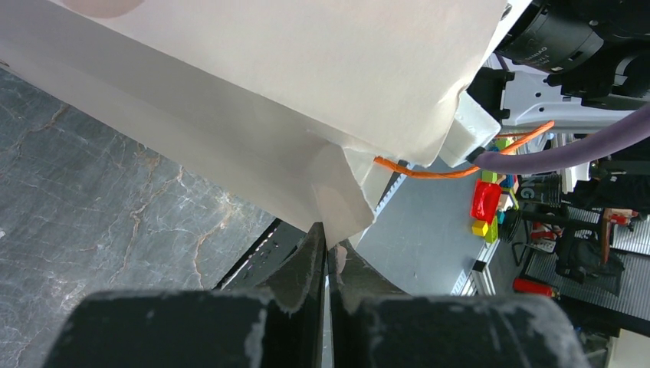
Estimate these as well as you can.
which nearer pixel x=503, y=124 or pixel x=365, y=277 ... Pixel x=365, y=277.
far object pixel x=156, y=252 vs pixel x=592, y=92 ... Pixel x=156, y=252.
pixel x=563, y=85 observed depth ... 21.9 cm.
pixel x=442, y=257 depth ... 68.4 cm.
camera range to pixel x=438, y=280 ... 68.5 cm.
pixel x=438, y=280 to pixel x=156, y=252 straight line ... 56.1 cm.
